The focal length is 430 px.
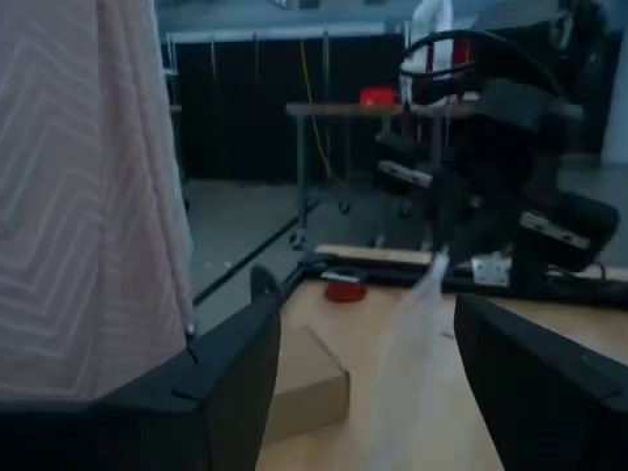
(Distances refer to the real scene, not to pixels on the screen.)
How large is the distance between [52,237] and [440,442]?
0.930 meters

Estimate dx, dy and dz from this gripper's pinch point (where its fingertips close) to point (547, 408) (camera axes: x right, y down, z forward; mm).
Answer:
(24, 9, -41)

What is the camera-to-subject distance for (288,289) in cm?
66.3

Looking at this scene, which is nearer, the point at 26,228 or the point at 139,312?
the point at 26,228

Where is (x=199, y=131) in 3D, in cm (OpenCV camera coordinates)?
(-131.4, -119.9, 493.6)

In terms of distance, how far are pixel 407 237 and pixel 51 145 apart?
2.455m

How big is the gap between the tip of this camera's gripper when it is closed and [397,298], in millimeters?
555

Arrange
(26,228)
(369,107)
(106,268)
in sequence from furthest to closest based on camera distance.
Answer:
1. (369,107)
2. (106,268)
3. (26,228)

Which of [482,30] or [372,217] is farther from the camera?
[372,217]

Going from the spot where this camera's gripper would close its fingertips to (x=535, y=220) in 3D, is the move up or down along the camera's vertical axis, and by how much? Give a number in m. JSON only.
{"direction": "up", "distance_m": 0.031}

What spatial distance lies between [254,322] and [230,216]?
3.773 metres

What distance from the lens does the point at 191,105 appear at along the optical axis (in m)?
4.892

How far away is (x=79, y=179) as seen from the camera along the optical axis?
1011mm

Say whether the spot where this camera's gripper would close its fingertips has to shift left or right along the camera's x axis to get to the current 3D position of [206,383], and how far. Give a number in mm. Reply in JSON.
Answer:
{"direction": "left", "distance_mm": 30}

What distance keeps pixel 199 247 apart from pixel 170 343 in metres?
1.803

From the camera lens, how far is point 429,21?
90.58 inches

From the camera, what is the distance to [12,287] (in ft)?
2.882

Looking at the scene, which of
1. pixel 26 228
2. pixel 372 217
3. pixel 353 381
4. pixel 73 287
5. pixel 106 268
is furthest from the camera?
pixel 372 217

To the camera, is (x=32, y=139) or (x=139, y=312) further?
(x=139, y=312)

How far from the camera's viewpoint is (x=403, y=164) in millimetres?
354

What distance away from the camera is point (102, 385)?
45.84 inches

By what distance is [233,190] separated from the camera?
15.772 ft

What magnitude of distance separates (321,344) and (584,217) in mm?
267

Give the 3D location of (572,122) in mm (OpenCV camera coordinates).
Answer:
(174, -76, 276)

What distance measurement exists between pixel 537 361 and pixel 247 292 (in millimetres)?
2306

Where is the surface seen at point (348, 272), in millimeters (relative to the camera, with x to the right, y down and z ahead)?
(55, 59, 668)

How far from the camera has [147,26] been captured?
4.054ft
